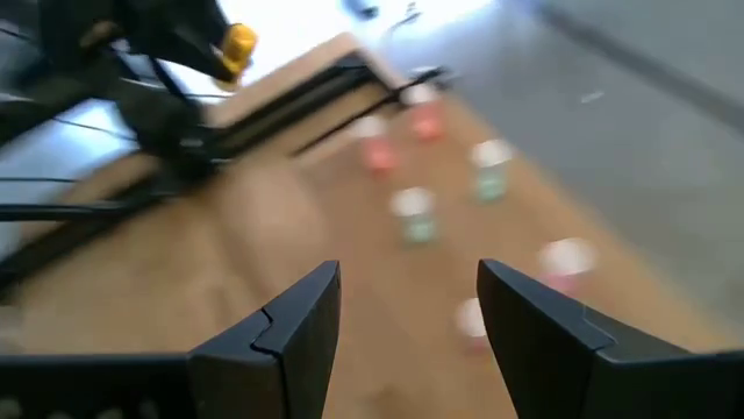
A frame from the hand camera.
[request] Along the approach vector, what's the offset from the TCP to the white cap near (492, 151), in millimetres?
[reply] 221 millimetres
[request] Before grasping the white cap near (492, 151), should you move the gripper right? (Y/N)
[reply] Y
[request] Ignoring left-right and up-down, how far ahead of the fingers along the tool axis is the pink bottle near (420, 97), in millimetres?
[reply] 295 millimetres
[request] sideways + vertical offset from gripper axis to the pink bottle near (420, 97)
Report lengths in millimetres.
[reply] Right by 29 millimetres, up by 29 millimetres
